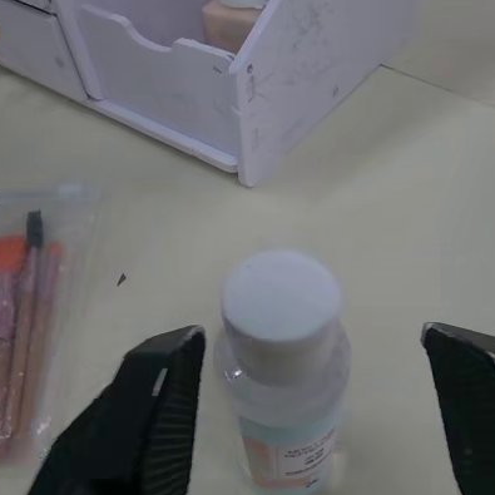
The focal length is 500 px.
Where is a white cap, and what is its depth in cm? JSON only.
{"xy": [281, 297], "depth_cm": 8.8}
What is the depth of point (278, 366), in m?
0.091
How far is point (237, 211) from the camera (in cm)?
24.8
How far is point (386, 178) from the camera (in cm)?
25.8
